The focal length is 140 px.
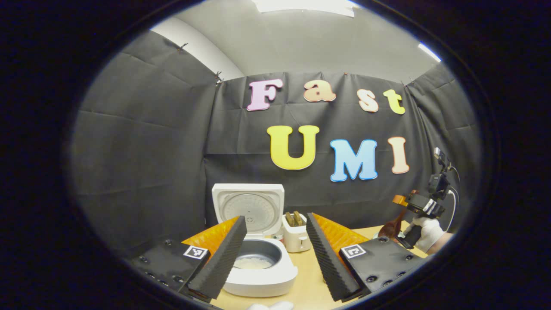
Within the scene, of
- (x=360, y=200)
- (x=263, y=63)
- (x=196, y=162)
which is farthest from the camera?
(x=263, y=63)

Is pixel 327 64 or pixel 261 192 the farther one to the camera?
pixel 327 64

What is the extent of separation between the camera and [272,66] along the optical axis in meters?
2.379

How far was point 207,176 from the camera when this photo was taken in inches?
40.20

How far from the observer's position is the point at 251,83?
1108mm

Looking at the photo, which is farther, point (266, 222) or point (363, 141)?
point (363, 141)

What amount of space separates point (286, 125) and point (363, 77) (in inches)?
37.90

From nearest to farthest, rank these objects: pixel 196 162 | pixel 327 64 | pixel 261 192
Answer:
pixel 261 192
pixel 196 162
pixel 327 64

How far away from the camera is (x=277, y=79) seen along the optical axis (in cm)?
107.9

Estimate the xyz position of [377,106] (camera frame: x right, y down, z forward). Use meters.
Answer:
(0.823, -0.461, 0.832)

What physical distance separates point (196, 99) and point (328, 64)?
2.540 m

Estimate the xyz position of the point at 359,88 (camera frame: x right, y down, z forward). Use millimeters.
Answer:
(709, -659, 896)

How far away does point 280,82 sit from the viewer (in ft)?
3.470

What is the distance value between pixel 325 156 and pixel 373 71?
8.913 ft

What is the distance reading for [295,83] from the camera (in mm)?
1035

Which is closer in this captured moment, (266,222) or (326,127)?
(266,222)

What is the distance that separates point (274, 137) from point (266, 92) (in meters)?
0.489

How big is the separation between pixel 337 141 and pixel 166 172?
1158mm

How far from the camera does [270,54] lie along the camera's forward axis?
6.508 ft

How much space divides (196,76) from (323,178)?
55.13 inches

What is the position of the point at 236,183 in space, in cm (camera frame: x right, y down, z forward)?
(-30.6, 23.3, 98.4)

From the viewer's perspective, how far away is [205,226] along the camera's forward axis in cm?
93.8

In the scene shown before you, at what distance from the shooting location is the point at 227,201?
1.491 feet
